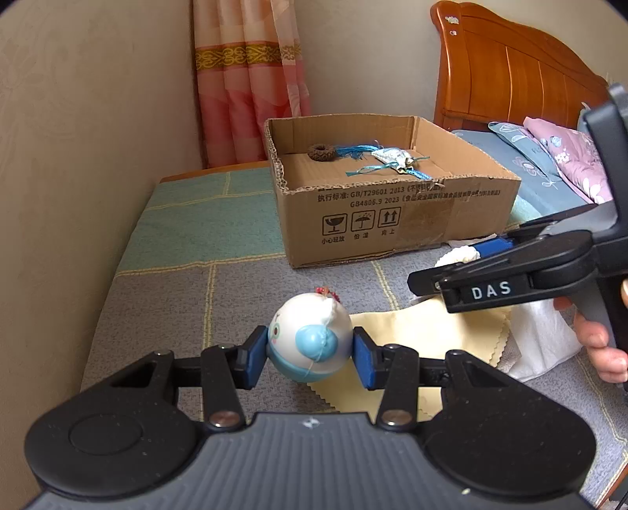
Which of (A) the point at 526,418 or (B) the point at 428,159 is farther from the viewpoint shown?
(B) the point at 428,159

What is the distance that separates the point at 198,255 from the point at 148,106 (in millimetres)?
302

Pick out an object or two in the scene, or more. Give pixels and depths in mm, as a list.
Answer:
- wooden headboard [510, 75]: 879 mm
- cardboard box [393, 204]: 227 mm

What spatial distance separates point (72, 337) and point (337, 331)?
22.1 centimetres

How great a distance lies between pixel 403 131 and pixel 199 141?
1.831 ft

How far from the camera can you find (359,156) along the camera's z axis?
0.413m

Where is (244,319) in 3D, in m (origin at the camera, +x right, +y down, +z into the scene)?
(-0.050, 0.042, 0.216)

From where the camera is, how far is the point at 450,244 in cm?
26.9

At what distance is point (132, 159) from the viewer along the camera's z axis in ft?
1.068

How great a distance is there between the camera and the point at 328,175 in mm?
358

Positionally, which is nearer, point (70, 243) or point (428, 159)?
point (70, 243)

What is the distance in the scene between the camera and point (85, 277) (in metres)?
0.215

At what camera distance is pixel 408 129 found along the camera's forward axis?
43.1 centimetres

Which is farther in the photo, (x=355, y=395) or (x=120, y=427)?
(x=355, y=395)

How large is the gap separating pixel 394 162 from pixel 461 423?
1.173ft

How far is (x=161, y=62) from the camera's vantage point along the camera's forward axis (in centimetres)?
39.6

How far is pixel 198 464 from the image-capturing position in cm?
4.4

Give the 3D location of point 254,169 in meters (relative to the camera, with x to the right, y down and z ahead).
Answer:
(-0.083, -0.140, 0.413)
